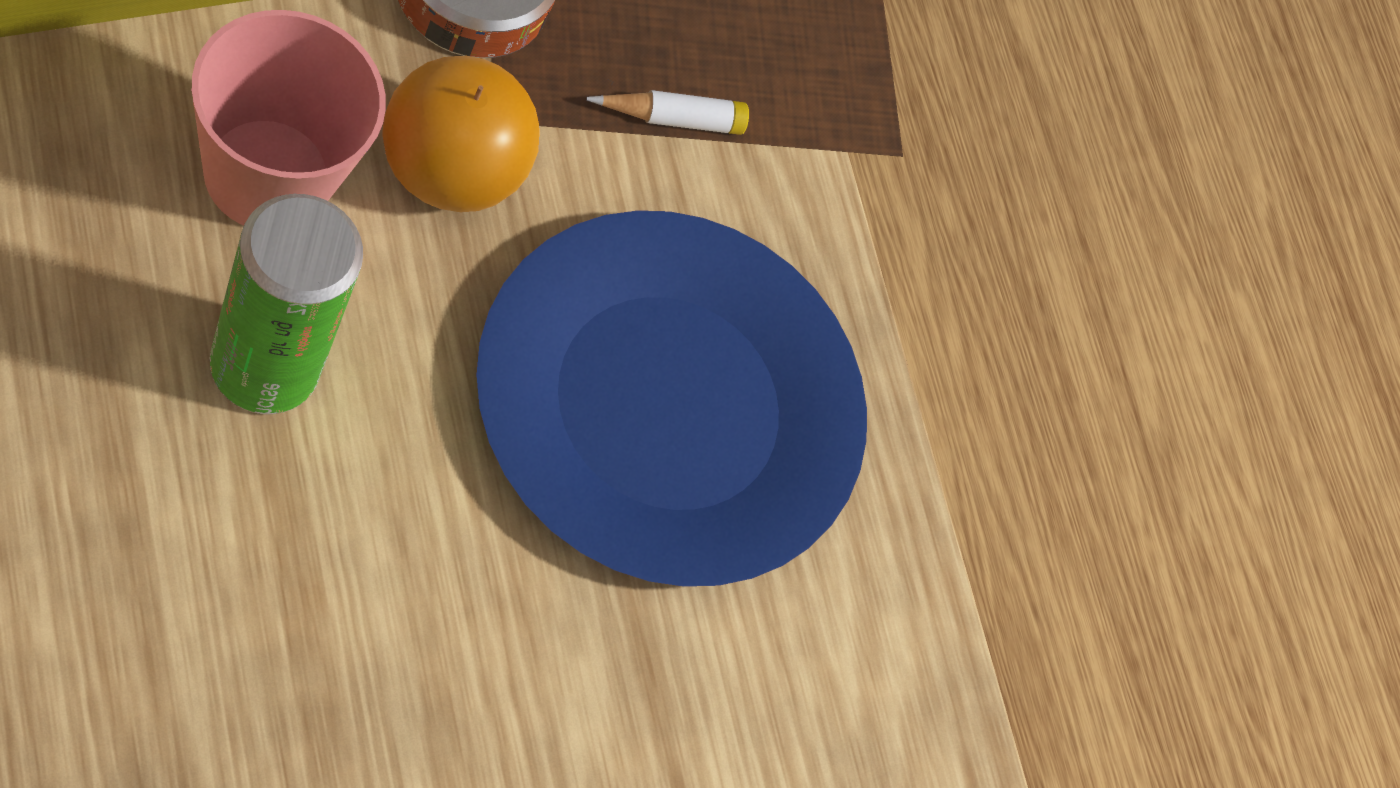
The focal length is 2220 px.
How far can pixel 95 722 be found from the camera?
988mm

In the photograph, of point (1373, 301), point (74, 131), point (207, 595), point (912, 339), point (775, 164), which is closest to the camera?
point (207, 595)

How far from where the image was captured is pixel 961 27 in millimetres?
2479

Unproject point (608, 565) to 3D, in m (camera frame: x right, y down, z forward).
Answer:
(-0.044, 0.083, 1.073)

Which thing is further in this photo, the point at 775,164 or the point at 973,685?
the point at 775,164

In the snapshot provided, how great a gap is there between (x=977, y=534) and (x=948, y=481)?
0.061 m

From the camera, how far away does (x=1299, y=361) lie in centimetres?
243.9

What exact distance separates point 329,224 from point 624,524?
22.2cm

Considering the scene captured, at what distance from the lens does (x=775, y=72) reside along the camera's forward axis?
123.6cm

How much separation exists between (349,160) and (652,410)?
202mm

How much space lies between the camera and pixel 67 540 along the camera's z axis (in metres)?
1.015

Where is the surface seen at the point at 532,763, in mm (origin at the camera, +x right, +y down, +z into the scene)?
(-78, 173, 1040)

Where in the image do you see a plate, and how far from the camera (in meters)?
(672, 398), 1.133 meters

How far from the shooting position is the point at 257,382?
40.59 inches

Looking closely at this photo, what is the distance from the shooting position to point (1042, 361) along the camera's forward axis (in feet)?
7.669

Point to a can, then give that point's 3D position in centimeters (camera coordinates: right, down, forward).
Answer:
(284,302), at (-17.8, -3.9, 95.4)

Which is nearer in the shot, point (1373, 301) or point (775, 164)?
point (775, 164)

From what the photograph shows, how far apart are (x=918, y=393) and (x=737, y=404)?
3.780 ft

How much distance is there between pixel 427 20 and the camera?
1.159 metres
